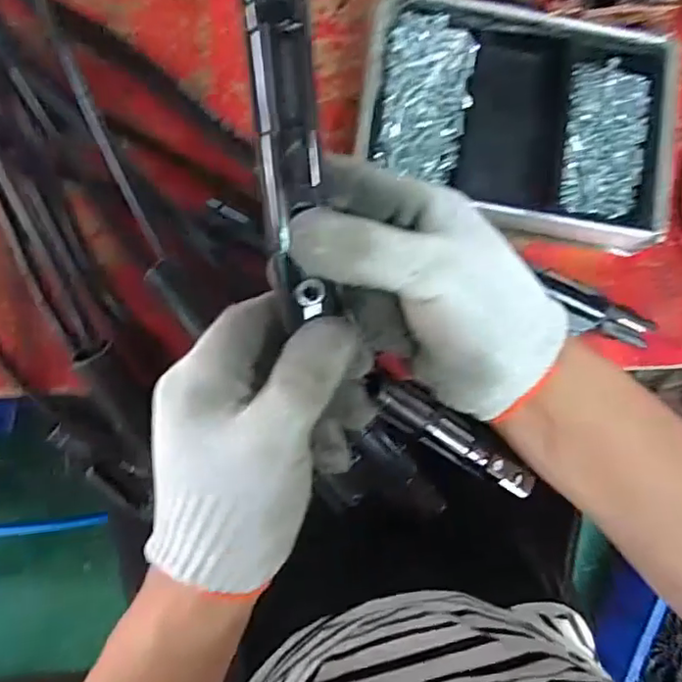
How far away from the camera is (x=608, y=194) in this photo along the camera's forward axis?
0.437 metres

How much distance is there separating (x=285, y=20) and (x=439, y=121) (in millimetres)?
202

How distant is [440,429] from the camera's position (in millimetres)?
448

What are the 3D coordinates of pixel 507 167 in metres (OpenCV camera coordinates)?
(0.120, -0.126, 0.431)

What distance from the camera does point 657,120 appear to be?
17.41 inches

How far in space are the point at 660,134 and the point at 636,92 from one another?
3.9 cm

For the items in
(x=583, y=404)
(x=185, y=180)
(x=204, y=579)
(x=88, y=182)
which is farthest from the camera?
(x=185, y=180)

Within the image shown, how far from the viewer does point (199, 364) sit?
0.897ft

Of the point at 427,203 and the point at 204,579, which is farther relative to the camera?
the point at 427,203

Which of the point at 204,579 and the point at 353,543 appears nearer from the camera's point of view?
the point at 204,579

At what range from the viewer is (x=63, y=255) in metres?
0.400

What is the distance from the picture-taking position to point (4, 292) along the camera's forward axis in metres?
0.421

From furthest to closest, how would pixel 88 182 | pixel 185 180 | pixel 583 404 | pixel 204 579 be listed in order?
pixel 185 180 > pixel 88 182 > pixel 583 404 > pixel 204 579

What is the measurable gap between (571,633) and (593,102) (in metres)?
0.402

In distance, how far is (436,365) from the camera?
0.919ft

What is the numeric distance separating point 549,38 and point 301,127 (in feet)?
0.865

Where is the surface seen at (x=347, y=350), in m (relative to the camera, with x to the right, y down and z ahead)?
(0.003, 0.004, 0.277)

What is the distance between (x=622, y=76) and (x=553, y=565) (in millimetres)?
388

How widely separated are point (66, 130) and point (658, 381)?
3.567 ft

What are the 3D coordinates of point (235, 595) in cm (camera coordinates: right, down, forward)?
(-4.6, 11.2, 26.3)

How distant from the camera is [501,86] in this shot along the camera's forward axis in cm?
43.4

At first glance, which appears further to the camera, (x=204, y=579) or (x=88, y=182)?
(x=88, y=182)

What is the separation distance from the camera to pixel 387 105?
42.3cm
